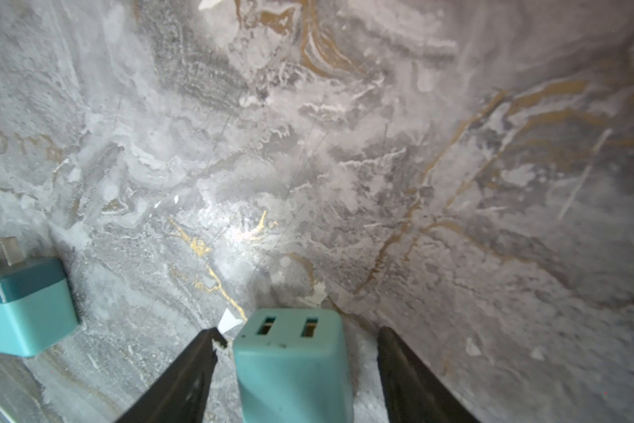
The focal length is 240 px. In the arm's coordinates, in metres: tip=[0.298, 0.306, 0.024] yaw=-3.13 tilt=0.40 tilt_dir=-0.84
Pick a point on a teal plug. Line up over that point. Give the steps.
Teal plug: pixel (291, 366)
Going straight down, the gripper lands at: (301, 344)
Offset right in the picture ≈ 0.000 m
Offset up in the picture ≈ 0.004 m
Picture right, in the arm's axes = (cos(yaw), sin(yaw)) = (cos(-3.13), sin(-3.13)) = (-1.000, -0.012)
Picture up, in the arm's axes = (-sin(yaw), cos(yaw)) = (0.012, -1.000)
Move = offset right × picture right + offset up × picture up = 0.000 × (-1.000, -0.012) + 0.004 × (0.012, -1.000) = (0.000, -0.004) m
New position = tip + move = (0.298, 0.306) + (0.000, -0.004) = (0.298, 0.302) m
Length of the move = √(0.000² + (-0.004)²) = 0.004 m
Lined up already (within 0.02 m)? 0.004 < 0.02, so yes
